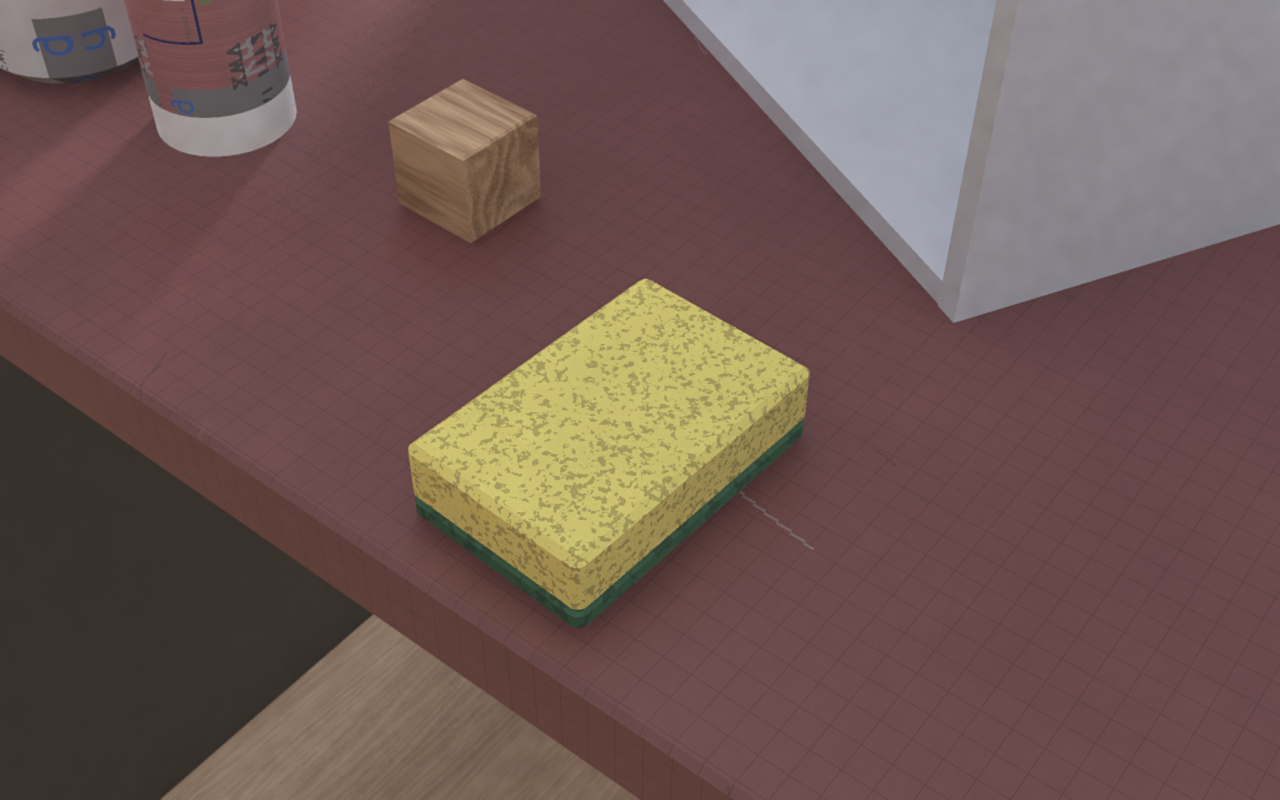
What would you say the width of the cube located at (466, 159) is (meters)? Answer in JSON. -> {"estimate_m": 0.052}
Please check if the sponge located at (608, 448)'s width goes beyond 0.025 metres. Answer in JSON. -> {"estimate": true}
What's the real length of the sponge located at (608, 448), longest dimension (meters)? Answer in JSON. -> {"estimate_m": 0.091}
